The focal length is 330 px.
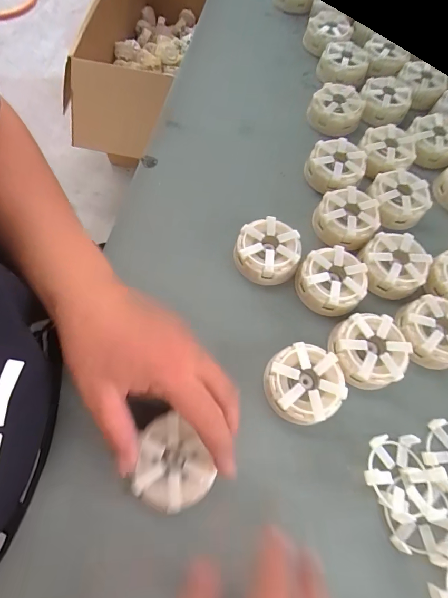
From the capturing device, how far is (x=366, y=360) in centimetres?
26.9

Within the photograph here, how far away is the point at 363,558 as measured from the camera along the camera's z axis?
0.24 meters

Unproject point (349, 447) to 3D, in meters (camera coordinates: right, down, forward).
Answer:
(0.101, 0.119, 0.266)

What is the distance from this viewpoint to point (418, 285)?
297mm

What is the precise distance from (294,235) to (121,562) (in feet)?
0.95

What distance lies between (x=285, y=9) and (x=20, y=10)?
1.45 meters

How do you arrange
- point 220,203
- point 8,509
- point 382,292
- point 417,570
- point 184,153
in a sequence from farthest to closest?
point 220,203 > point 184,153 > point 382,292 > point 417,570 > point 8,509

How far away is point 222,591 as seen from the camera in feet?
0.59

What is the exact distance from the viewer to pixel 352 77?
16.02 inches

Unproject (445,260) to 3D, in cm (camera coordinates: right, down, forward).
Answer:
(20.3, -3.5, 30.4)

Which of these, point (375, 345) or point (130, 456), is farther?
point (375, 345)

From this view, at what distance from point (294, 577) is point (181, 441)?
104mm

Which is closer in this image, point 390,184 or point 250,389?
point 250,389

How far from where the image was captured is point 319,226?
1.097 feet

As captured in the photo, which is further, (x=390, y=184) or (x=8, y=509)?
(x=390, y=184)

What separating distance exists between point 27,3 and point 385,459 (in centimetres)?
189.4

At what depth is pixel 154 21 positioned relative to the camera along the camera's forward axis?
41.78 inches

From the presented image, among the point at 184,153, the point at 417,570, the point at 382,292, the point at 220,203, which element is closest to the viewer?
the point at 417,570

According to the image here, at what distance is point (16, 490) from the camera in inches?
8.22

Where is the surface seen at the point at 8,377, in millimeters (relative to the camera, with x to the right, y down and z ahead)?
(-130, 47, 200)

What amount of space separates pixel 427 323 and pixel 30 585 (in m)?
0.35

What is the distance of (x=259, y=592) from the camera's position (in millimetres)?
175

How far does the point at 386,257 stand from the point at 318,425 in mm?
161
